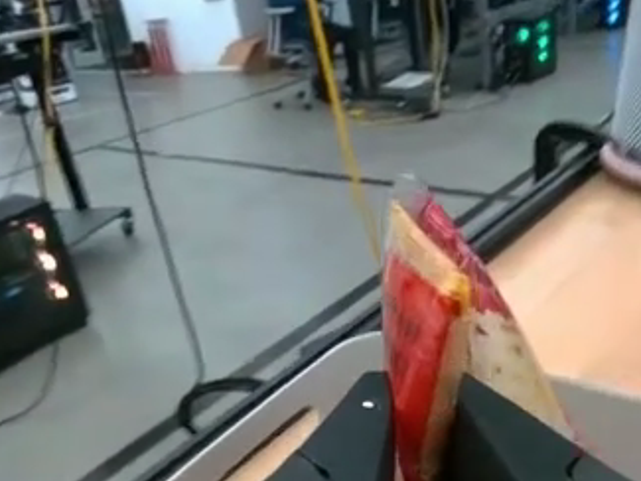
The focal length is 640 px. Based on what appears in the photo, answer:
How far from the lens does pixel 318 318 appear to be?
6.946ft

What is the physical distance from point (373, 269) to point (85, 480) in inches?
48.23

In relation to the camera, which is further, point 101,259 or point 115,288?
point 101,259

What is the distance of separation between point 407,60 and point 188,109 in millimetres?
1935

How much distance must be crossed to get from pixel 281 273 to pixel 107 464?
1062 millimetres

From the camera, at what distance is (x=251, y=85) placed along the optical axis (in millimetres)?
6050

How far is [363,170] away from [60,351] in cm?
186.7

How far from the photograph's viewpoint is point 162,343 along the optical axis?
2.130 m

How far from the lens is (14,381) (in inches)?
80.94

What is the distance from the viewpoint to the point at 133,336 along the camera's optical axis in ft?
7.242

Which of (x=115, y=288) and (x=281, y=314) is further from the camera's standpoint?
(x=115, y=288)

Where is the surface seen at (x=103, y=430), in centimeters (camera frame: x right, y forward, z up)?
(-59.2, 174.2, -52.1)

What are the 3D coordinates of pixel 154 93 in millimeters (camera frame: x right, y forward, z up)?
(-1619, 6465, 1431)

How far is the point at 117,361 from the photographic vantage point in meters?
2.069

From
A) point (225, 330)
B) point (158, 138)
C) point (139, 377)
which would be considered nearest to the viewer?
point (139, 377)

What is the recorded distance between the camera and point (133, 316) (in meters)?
2.351

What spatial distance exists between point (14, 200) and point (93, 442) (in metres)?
1.015

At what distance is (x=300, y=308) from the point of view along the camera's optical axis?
86.47 inches

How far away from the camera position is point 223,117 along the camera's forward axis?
17.282 ft

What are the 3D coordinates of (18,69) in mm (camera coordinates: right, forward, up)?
(-1195, 2638, 673)

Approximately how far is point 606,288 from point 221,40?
6.524 meters

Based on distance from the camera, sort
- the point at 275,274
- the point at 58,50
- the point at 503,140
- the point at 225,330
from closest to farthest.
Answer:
the point at 225,330 < the point at 275,274 < the point at 58,50 < the point at 503,140

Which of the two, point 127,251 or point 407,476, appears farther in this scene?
point 127,251
